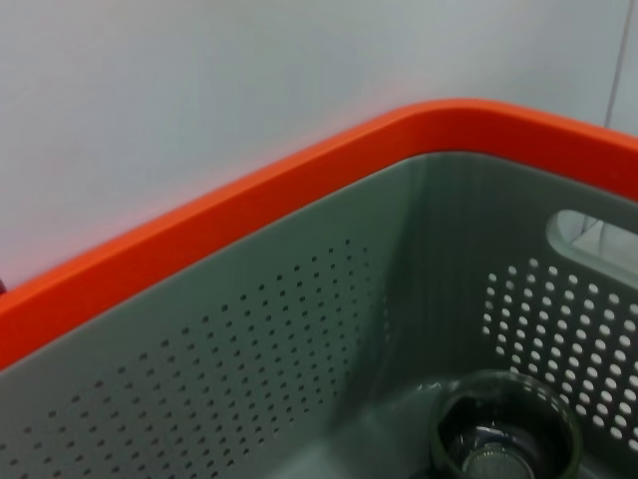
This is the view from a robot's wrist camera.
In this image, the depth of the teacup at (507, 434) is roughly 0.346m.
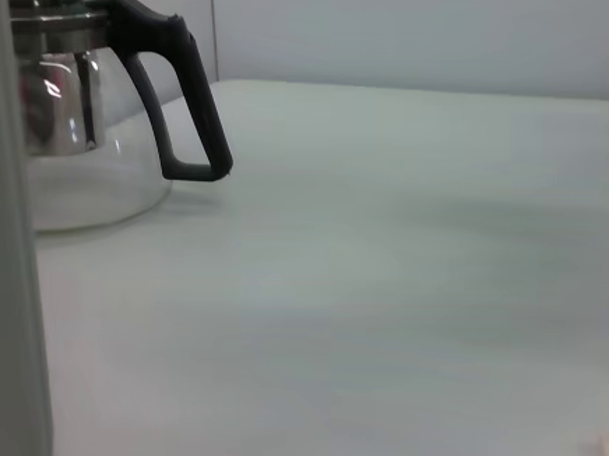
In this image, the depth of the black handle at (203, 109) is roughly 0.466m.
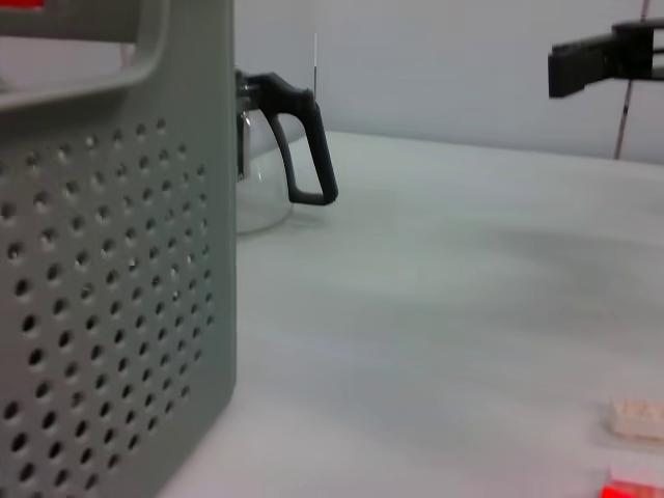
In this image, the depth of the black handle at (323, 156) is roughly 0.491m.
